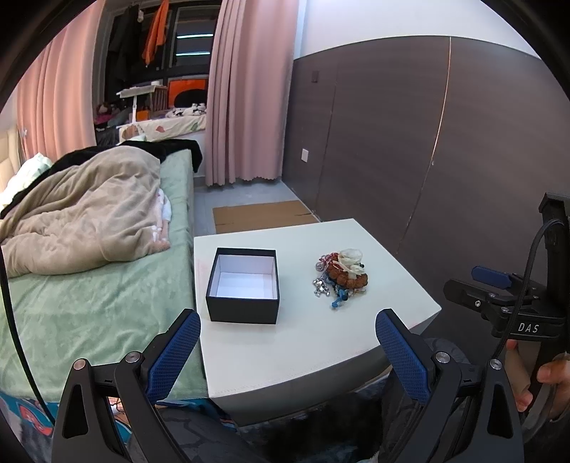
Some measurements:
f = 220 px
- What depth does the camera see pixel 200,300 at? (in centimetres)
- Depth: 34.8 cm.
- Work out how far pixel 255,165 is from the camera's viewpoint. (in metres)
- I'd say 1.830 m.
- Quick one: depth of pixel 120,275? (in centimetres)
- I'd estimate 35.9 cm.
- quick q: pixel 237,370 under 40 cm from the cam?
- Yep
